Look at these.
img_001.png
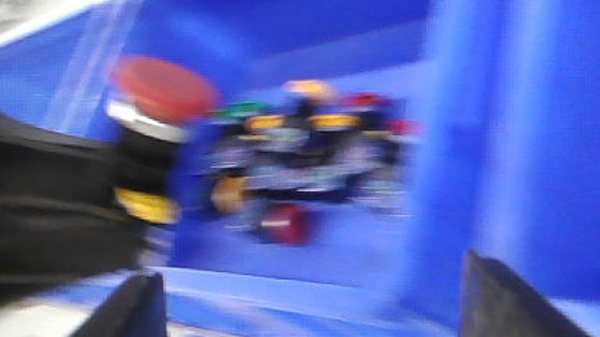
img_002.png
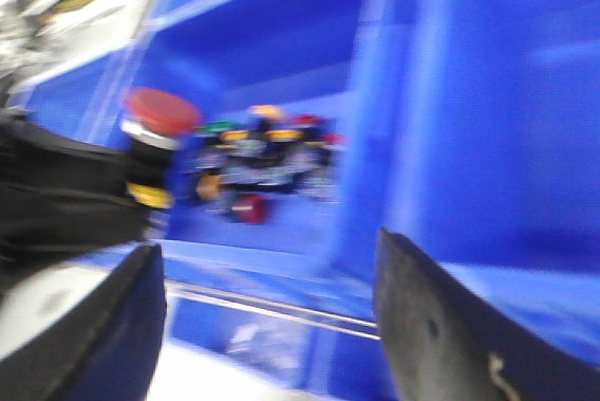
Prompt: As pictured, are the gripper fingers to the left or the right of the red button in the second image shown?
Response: Right

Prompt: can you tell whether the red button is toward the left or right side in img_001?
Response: Left

